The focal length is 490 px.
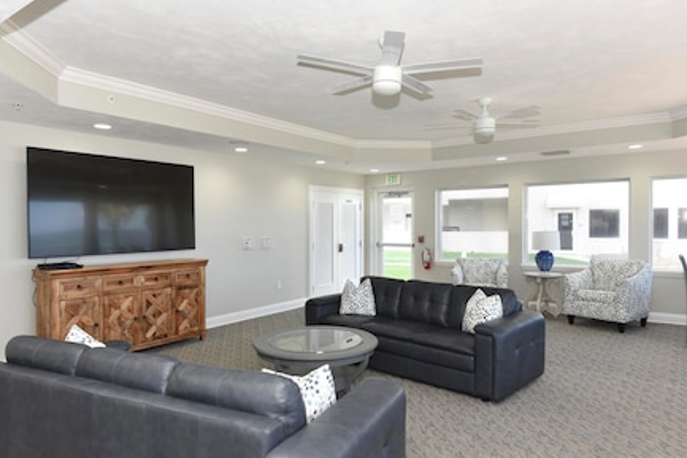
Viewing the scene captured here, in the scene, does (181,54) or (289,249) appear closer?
(181,54)

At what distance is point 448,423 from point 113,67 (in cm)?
393

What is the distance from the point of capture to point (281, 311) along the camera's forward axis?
787cm

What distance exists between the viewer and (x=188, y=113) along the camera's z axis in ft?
17.1

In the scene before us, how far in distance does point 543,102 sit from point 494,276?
3018 mm

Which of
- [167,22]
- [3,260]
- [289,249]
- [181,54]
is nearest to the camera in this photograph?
[167,22]

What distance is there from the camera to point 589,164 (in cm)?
762

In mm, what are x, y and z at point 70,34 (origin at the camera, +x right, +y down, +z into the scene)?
(-1923, -1365, 3447)

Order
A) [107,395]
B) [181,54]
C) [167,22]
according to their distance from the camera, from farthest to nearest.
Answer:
1. [181,54]
2. [167,22]
3. [107,395]

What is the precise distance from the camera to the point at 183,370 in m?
2.00

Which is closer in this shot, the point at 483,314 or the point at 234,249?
the point at 483,314

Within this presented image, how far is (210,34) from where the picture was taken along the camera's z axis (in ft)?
11.4

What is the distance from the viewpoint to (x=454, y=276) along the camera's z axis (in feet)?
25.5

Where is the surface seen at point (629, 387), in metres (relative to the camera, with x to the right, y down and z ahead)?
(2.48, 1.39, 4.31)

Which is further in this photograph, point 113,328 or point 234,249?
point 234,249

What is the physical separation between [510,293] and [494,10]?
2.51 m

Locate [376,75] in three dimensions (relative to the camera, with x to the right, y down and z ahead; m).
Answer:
(0.22, -1.04, 3.40)

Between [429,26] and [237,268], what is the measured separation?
4722 millimetres

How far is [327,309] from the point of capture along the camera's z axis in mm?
5142

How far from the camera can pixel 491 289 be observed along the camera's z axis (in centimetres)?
467

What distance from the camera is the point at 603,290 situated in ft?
22.6

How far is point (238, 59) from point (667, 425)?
4221mm

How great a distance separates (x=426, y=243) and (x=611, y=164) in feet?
10.6
